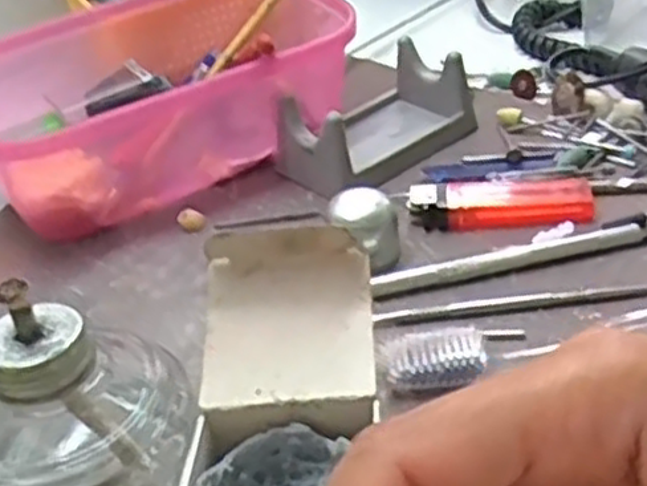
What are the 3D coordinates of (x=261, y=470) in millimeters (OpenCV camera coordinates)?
(-18, 68, 271)

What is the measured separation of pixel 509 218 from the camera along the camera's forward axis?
1.265 feet

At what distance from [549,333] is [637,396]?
0.18m

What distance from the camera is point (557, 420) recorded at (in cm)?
14.6

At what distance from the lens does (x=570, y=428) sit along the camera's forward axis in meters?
0.15

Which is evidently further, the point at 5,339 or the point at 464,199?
the point at 464,199

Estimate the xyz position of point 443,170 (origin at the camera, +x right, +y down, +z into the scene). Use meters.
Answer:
(0.057, -0.034, 0.417)

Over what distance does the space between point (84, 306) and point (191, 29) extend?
7.84 inches

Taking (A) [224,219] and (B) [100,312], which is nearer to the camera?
(B) [100,312]

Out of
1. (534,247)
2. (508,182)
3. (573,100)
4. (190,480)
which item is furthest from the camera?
(573,100)

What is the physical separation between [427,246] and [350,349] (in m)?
0.12

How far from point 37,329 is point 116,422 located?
0.114 ft

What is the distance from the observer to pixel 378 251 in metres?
0.37

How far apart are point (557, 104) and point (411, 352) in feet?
0.68

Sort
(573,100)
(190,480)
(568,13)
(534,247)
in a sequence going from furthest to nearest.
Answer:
(568,13)
(573,100)
(534,247)
(190,480)

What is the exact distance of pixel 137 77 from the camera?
46.9 centimetres

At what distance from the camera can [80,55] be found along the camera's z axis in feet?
1.56

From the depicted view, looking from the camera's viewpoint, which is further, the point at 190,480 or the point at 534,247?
the point at 534,247

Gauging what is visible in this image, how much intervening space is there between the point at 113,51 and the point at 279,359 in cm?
27.2

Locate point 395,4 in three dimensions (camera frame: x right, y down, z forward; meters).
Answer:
(0.055, -0.182, 0.677)

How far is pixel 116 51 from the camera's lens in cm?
48.9

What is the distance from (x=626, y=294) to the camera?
1.107ft

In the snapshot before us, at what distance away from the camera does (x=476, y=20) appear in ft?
1.88
